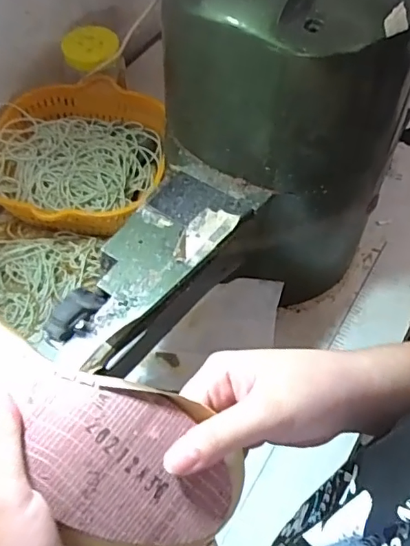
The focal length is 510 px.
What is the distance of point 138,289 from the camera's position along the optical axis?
36.5 centimetres

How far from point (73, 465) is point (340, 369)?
159mm

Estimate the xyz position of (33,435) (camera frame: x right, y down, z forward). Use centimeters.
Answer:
(-8.8, 8.3, 26.7)

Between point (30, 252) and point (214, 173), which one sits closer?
point (214, 173)

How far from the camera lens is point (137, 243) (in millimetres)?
385

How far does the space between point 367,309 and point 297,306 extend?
0.253 feet

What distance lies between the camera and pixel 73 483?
10.45 inches

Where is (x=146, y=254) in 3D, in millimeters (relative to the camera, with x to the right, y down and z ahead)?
(-43, -13, 379)

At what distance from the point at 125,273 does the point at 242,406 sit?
0.135m

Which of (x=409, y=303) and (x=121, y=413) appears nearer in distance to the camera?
(x=121, y=413)

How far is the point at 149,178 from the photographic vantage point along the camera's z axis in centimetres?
60.4

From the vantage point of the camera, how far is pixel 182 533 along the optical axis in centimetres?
28.3

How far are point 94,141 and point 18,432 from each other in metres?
0.412

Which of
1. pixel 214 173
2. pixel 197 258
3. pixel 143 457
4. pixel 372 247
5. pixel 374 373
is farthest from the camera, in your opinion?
pixel 372 247

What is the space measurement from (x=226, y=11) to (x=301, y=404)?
0.245 meters

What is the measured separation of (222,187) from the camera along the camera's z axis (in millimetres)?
415

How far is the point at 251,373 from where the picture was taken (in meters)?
0.304

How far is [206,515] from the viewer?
0.288 m

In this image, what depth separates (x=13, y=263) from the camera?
1.808ft

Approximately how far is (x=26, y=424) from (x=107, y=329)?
0.301 feet

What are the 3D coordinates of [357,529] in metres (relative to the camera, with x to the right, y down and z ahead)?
(0.074, 0.124, 0.251)

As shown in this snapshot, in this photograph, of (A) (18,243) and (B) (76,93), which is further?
(B) (76,93)

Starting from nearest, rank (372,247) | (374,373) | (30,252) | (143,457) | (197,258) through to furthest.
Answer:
1. (143,457)
2. (374,373)
3. (197,258)
4. (30,252)
5. (372,247)
